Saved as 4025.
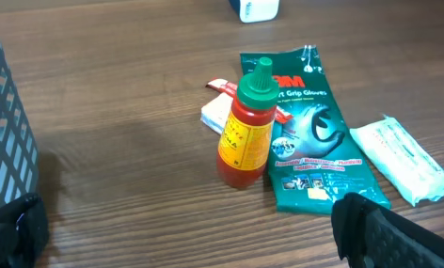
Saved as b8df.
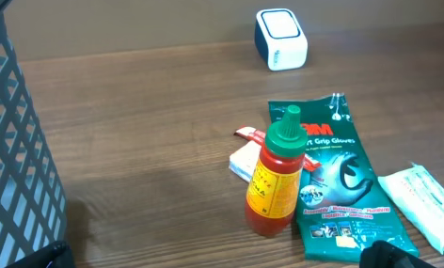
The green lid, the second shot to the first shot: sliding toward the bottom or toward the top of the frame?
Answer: Toward the top.
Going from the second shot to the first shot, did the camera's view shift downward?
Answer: Yes.
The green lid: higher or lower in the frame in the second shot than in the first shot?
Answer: Lower.
